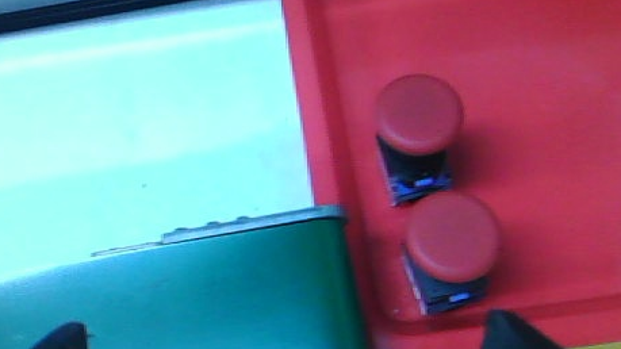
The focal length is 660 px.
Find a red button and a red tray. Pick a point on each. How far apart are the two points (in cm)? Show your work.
Red button: at (452, 231), depth ≈ 26.4 cm
Red tray: at (575, 39), depth ≈ 37.4 cm
Gap in the image plane ≈ 13.8 cm
Depth gap = 37.4 - 26.4 = 11.0 cm
Total distance = √(gap in the image plane² + depth gap²) = √(13.8² + 11.0²) = 17.6 cm
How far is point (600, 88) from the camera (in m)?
0.362
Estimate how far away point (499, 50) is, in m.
0.377
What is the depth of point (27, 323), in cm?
27.9
